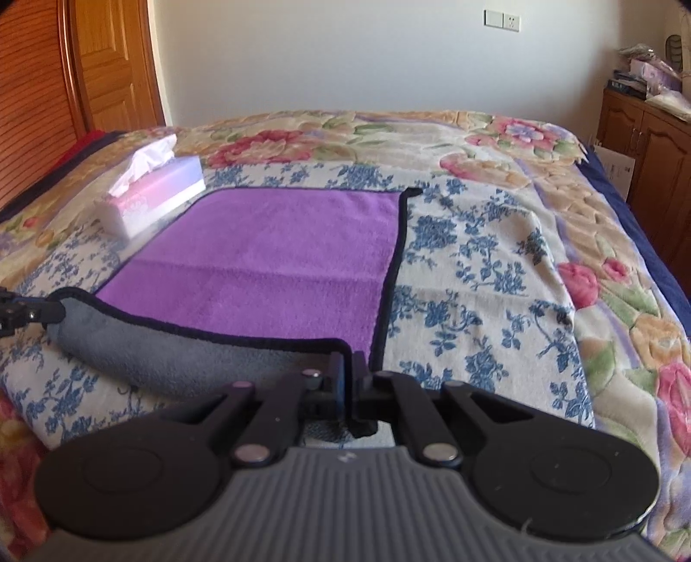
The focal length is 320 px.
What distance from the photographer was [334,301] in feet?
0.725

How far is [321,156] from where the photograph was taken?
1.765 feet

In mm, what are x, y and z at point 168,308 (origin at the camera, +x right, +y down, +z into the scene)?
(-140, 19, 221)

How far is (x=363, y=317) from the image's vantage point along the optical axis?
20.7 cm

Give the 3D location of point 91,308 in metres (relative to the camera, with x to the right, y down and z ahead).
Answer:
(-0.178, 0.018, 0.169)

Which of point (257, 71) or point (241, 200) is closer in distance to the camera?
point (241, 200)

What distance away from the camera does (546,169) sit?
48.1 centimetres

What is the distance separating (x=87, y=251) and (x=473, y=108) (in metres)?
1.455

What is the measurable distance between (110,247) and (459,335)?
0.386m

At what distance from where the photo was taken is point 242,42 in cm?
116.0

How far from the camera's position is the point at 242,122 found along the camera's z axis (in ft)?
2.483

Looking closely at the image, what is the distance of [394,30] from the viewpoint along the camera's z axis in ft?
3.391

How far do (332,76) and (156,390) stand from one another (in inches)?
58.21

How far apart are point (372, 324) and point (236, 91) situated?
64.30 inches

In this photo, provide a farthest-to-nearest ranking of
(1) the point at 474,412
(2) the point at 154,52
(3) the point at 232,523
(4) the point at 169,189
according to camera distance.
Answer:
1. (2) the point at 154,52
2. (4) the point at 169,189
3. (1) the point at 474,412
4. (3) the point at 232,523

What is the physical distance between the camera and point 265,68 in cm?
124.9

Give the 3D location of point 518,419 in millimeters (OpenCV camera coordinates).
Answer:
(42, 33, 66)

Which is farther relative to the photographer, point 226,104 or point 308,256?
point 226,104

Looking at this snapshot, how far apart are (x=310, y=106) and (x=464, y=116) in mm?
945

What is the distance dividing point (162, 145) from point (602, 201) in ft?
2.190

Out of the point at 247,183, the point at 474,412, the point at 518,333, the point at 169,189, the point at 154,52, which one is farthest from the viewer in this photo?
the point at 154,52

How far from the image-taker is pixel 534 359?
17.7 centimetres

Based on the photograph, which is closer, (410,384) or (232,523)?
(232,523)
